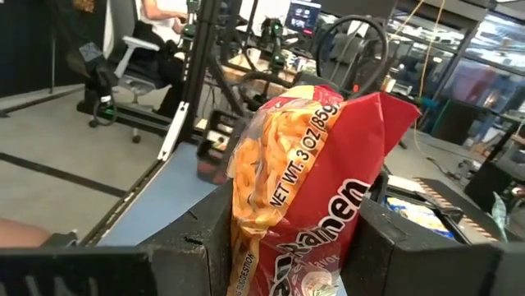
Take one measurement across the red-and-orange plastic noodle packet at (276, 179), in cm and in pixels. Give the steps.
Physical size ≈ 4.5 cm
Edges: (231, 158), (356, 217)
Size in the image = √((356 − 231)² + (217 − 158)²) = 138 px
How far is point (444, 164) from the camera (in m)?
3.657
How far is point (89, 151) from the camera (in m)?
1.865
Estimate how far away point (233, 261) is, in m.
0.084
